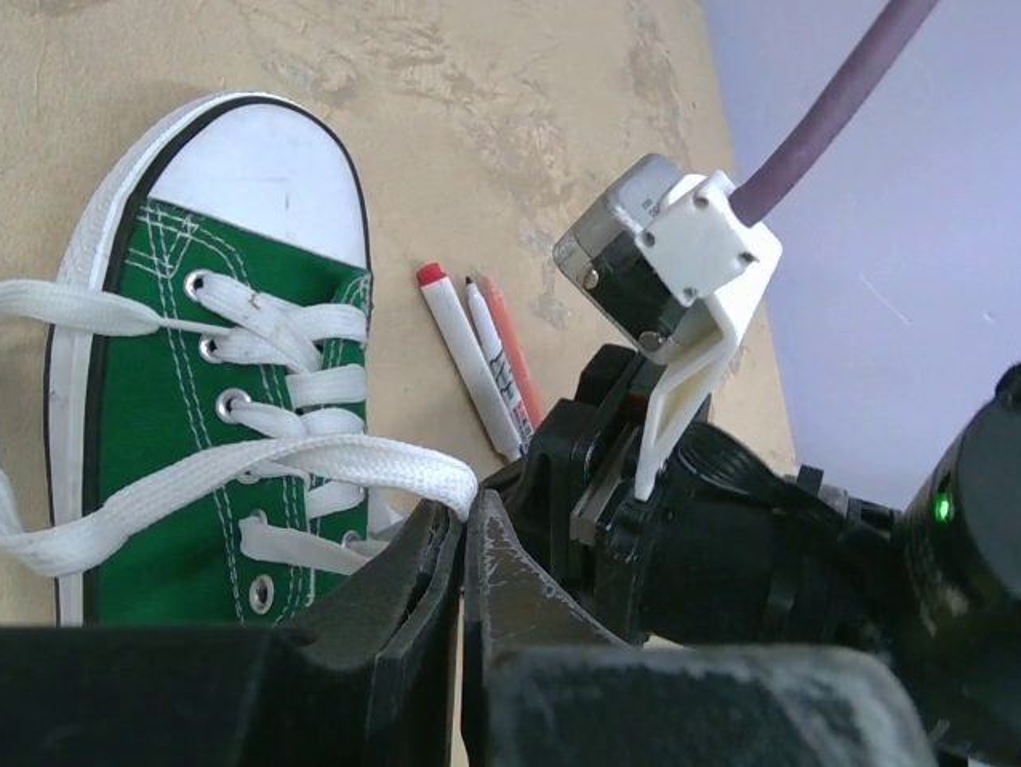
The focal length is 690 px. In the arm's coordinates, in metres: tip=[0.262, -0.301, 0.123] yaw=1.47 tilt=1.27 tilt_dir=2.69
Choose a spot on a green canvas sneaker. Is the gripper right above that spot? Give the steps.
Green canvas sneaker: pixel (215, 460)
Going straight down, the gripper lands at: (317, 521)
Gap right in the picture: about -0.038 m
Gap up in the picture: about 0.009 m
Picture right, in the arm's axes = (cos(yaw), sin(yaw)) = (cos(1.47), sin(1.47)) = (0.101, 0.995)
Picture up, in the arm's axes = (-sin(yaw), cos(yaw)) = (-0.995, 0.101)
Move = gap right * picture right + gap up * picture up = -0.038 * (0.101, 0.995) + 0.009 * (-0.995, 0.101) = (-0.013, -0.037) m
Goal = tip + move = (0.262, -0.301) + (-0.013, -0.037) = (0.249, -0.338) m
Length of the move = sqrt((-0.013)^2 + (-0.037)^2) = 0.039 m
Lined up (within 0.02 m)? 0.039 >= 0.02, so no
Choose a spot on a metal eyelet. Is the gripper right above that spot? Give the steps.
Metal eyelet: pixel (263, 585)
Going straight down, the gripper lands at: (317, 521)
Gap right in the picture: about -0.010 m
Gap up in the picture: about -0.016 m
Picture right, in the arm's axes = (cos(yaw), sin(yaw)) = (cos(1.47), sin(1.47)) = (0.101, 0.995)
Picture up, in the arm's axes = (-sin(yaw), cos(yaw)) = (-0.995, 0.101)
Move = gap right * picture right + gap up * picture up = -0.010 * (0.101, 0.995) + (-0.016) * (-0.995, 0.101) = (0.015, -0.012) m
Goal = tip + move = (0.262, -0.301) + (0.015, -0.012) = (0.277, -0.313) m
Length of the move = sqrt(0.015^2 + (-0.012)^2) = 0.019 m
Lined up (within 0.02 m)? 0.019 < 0.02, so yes
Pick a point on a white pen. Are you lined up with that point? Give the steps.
White pen: pixel (493, 351)
Going straight down, the gripper lands at: (317, 521)
Gap right in the picture: about 0.120 m
Gap up in the picture: about 0.090 m
Picture right, in the arm's axes = (cos(yaw), sin(yaw)) = (cos(1.47), sin(1.47)) = (0.101, 0.995)
Picture up, in the arm's axes = (-sin(yaw), cos(yaw)) = (-0.995, 0.101)
Move = gap right * picture right + gap up * picture up = 0.120 * (0.101, 0.995) + 0.090 * (-0.995, 0.101) = (-0.077, 0.128) m
Goal = tip + move = (0.262, -0.301) + (-0.077, 0.128) = (0.185, -0.173) m
Length of the move = sqrt((-0.077)^2 + 0.128^2) = 0.149 m
Lined up (within 0.02 m)? 0.149 >= 0.02, so no
